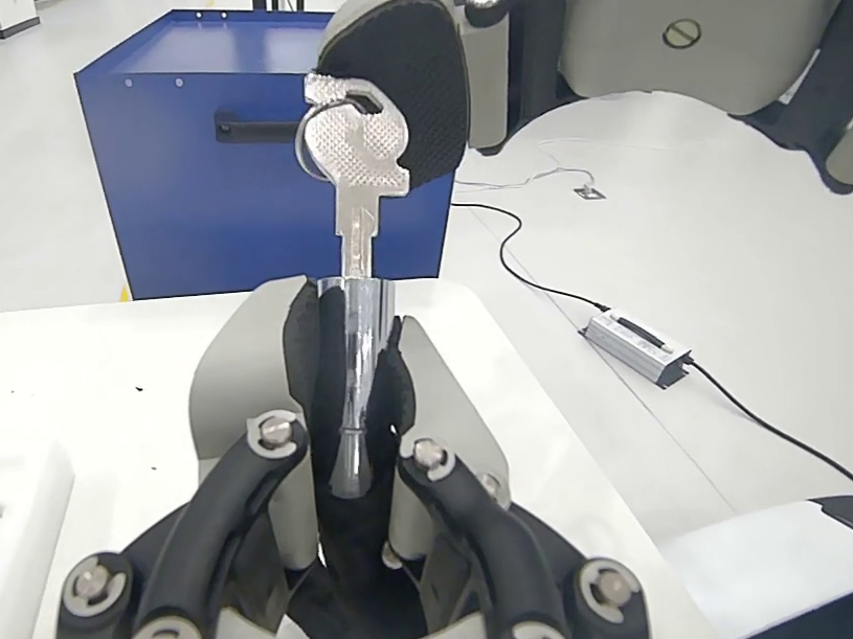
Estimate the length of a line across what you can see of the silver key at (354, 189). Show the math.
Actual size: about 5.0 cm
Endpoints: (352, 80), (357, 277)
Size in pixels = sqrt((357 - 352)^2 + (277 - 80)^2) = 197 px
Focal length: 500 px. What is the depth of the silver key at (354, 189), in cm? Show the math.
Distance = focal length * actual size / size in pixels = 500 * 5.0 / 197 = 12.7 cm
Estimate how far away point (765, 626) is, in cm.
52.6
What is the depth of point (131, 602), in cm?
6.9
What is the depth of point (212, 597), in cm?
6.9
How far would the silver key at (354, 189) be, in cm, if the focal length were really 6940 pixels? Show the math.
Distance = focal length * actual size / size in pixels = 6940 * 5.0 / 197 = 176.1 cm
